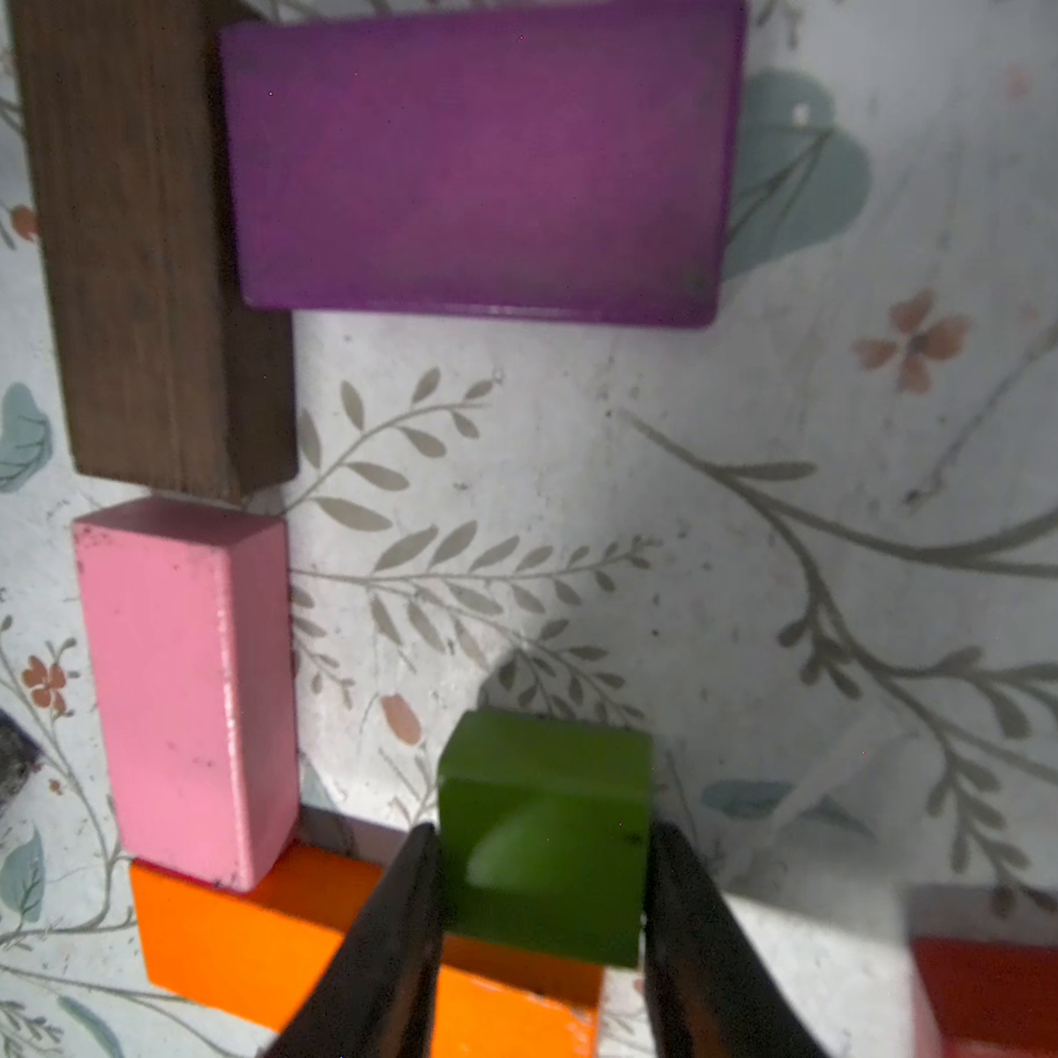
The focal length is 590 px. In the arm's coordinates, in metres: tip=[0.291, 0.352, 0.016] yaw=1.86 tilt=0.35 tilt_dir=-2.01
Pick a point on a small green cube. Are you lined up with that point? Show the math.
Small green cube: pixel (545, 787)
Where the gripper would land: (554, 857)
Error right in the picture: about 0.000 m
Error up in the picture: about 0.019 m
Picture right, in the arm's axes = (cos(yaw), sin(yaw)) = (cos(1.86), sin(1.86)) = (-0.285, 0.958)
Picture up, in the arm's axes = (-sin(yaw), cos(yaw)) = (-0.958, -0.285)
Move = error right * picture right + error up * picture up = 0.000 * (-0.285, 0.958) + 0.019 * (-0.958, -0.285) = (-0.018, -0.005) m
Target = tip + move = (0.291, 0.352) + (-0.018, -0.005) = (0.273, 0.347) m
Distance to move = sqrt((-0.018)^2 + (-0.005)^2) = 0.019 m
Lined up (within 0.02 m)? 0.019 < 0.02, so yes
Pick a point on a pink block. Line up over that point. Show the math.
Pink block: pixel (181, 567)
Where the gripper would land: (554, 857)
Error right in the picture: about -0.056 m
Error up in the picture: about 0.044 m
Picture right, in the arm's axes = (cos(yaw), sin(yaw)) = (cos(1.86), sin(1.86)) = (-0.285, 0.958)
Picture up, in the arm's axes = (-sin(yaw), cos(yaw)) = (-0.958, -0.285)
Move = error right * picture right + error up * picture up = -0.056 * (-0.285, 0.958) + 0.044 * (-0.958, -0.285) = (-0.026, -0.066) m
Target = tip + move = (0.291, 0.352) + (-0.026, -0.066) = (0.265, 0.286) m
Distance to move = sqrt((-0.026)^2 + (-0.066)^2) = 0.071 m
Lined up to begin with (within 0.02 m)? 0.071 >= 0.02, so no
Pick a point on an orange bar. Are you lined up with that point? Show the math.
Orange bar: pixel (239, 949)
Where the gripper would land: (554, 857)
Error right in the picture: about -0.058 m
Error up in the picture: about -0.027 m
Picture right, in the arm's axes = (cos(yaw), sin(yaw)) = (cos(1.86), sin(1.86)) = (-0.285, 0.958)
Picture up, in the arm's axes = (-sin(yaw), cos(yaw)) = (-0.958, -0.285)
Move = error right * picture right + error up * picture up = -0.058 * (-0.285, 0.958) + (-0.027) * (-0.958, -0.285) = (0.042, -0.048) m
Target = tip + move = (0.291, 0.352) + (0.042, -0.048) = (0.333, 0.304) m
Distance to move = sqrt(0.042^2 + (-0.048)^2) = 0.064 m
Lined up (within 0.02 m)? 0.064 >= 0.02, so no
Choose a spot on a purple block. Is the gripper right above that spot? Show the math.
Purple block: pixel (480, 163)
Where the gripper would land: (554, 857)
Error right in the picture: about -0.006 m
Error up in the picture: about 0.092 m
Picture right, in the arm's axes = (cos(yaw), sin(yaw)) = (cos(1.86), sin(1.86)) = (-0.285, 0.958)
Picture up, in the arm's axes = (-sin(yaw), cos(yaw)) = (-0.958, -0.285)
Move = error right * picture right + error up * picture up = -0.006 * (-0.285, 0.958) + 0.092 * (-0.958, -0.285) = (-0.086, -0.032) m
Target = tip + move = (0.291, 0.352) + (-0.086, -0.032) = (0.205, 0.320) m
Distance to move = sqrt((-0.086)^2 + (-0.032)^2) = 0.092 m
Lined up (within 0.02 m)? 0.092 >= 0.02, so no
